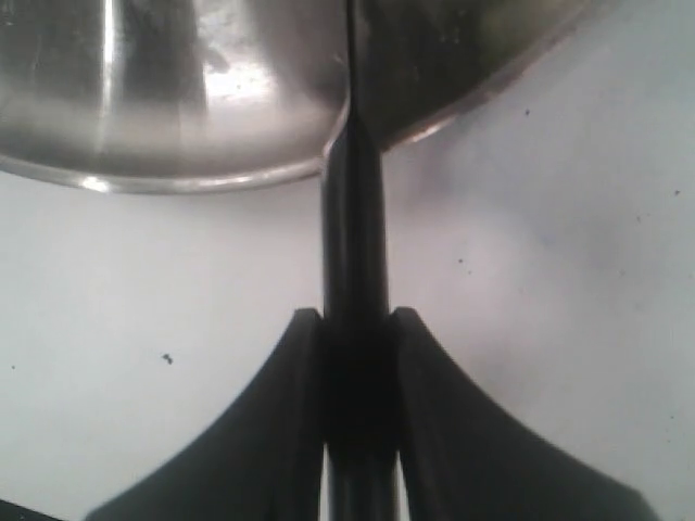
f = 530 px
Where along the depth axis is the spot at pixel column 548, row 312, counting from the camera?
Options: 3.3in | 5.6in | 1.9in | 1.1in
5.6in
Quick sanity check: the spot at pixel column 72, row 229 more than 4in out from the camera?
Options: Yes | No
Yes
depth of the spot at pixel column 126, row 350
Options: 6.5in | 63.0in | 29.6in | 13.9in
6.5in
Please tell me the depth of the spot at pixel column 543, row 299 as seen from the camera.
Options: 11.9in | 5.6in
5.6in
